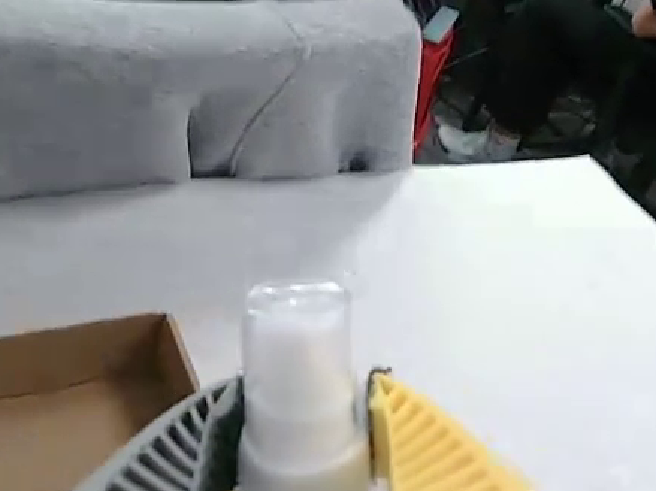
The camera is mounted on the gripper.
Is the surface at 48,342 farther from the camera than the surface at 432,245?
no
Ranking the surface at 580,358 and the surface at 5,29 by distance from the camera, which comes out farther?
Farther: the surface at 580,358
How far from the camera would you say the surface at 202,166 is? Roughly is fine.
0.56 m or so.
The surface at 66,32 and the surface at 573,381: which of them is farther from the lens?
Farther: the surface at 573,381
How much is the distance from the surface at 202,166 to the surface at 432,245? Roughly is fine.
Straight line: 0.21 m.
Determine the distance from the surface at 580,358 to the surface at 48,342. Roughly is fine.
About 0.39 m.
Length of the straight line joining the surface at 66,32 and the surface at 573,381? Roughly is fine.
Somewhere around 0.42 m.
